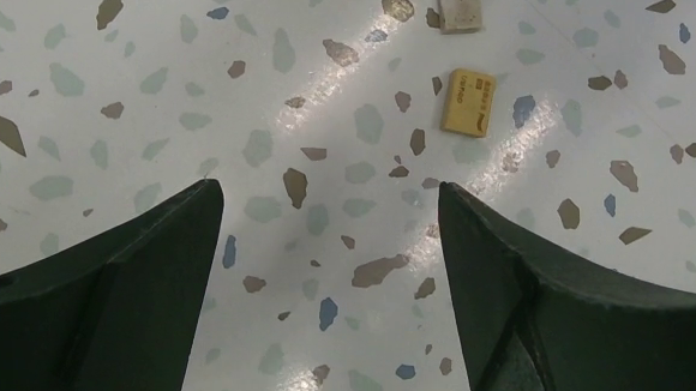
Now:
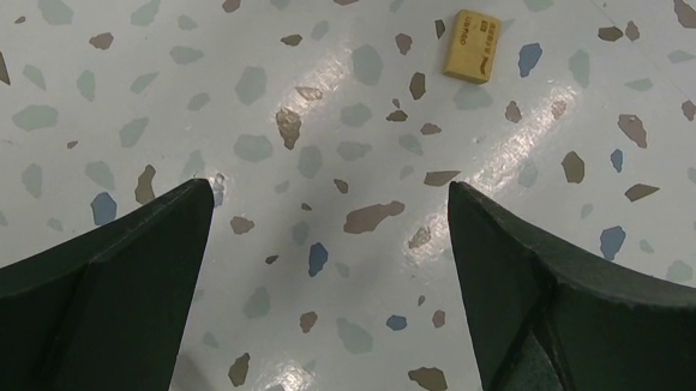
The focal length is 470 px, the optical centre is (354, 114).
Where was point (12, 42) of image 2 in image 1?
[27, 115]
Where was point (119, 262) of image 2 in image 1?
on the gripper
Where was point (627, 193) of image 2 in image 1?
[620, 237]
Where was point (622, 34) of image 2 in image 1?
[611, 82]
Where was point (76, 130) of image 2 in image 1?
[91, 198]
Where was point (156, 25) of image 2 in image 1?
[165, 93]
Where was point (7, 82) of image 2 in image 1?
[23, 154]
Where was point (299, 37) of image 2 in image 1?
[302, 99]
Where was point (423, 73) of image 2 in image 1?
[422, 129]
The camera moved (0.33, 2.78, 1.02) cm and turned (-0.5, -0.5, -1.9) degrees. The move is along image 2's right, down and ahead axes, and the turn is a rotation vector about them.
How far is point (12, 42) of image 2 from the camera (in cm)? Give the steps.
Same point in image 1: (27, 115)
Lens distortion: small
With the camera's turn undone = (27, 115) rotated by (0.5, 0.5, 1.9) degrees = (33, 100)
Shift in y = 100 - 42 = 58 px
Pixels from centre = 100 - 114 = -14 px
Depth = (focal length × move down - pixels from centre × move ahead) / shift = (470 × 2.78 - (-14) × 1.02) / 58 = (1306.6 - (-14.28)) / 58 = 1320.88 / 58 = 22.8 cm
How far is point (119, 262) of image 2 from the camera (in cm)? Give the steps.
Same point in image 1: it moves with the camera, so can't triangulate
Estimated depth ≈ 8.8 cm
